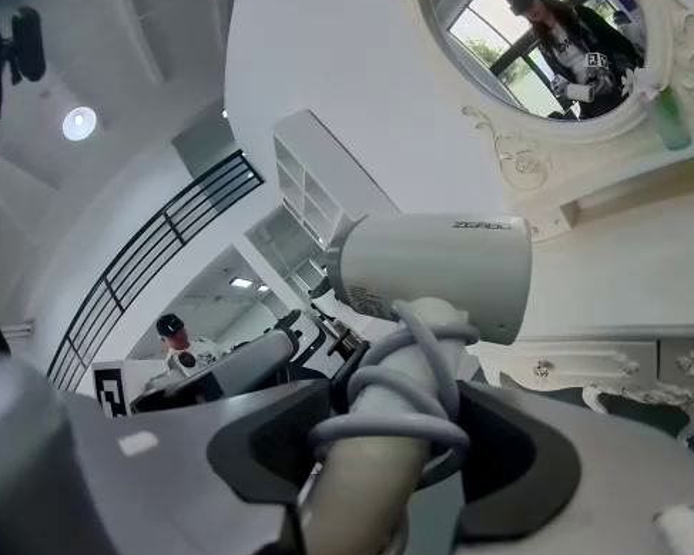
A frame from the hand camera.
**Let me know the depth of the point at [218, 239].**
It's roughly 301.0 cm from the lens.

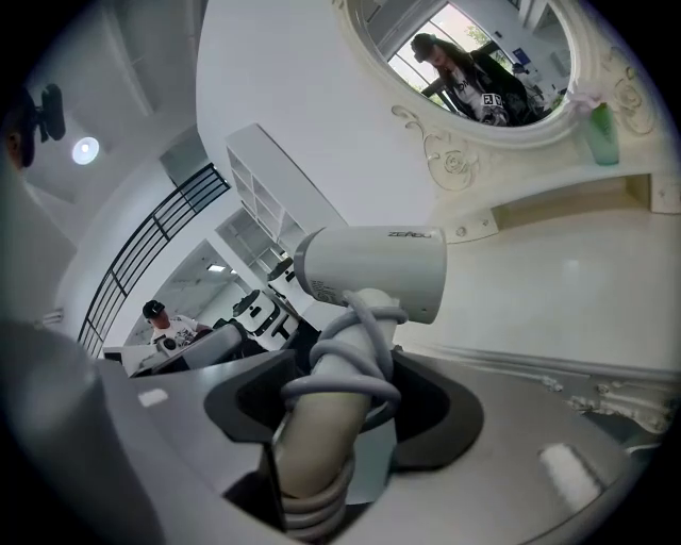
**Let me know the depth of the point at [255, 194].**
It's roughly 104.2 cm from the lens.

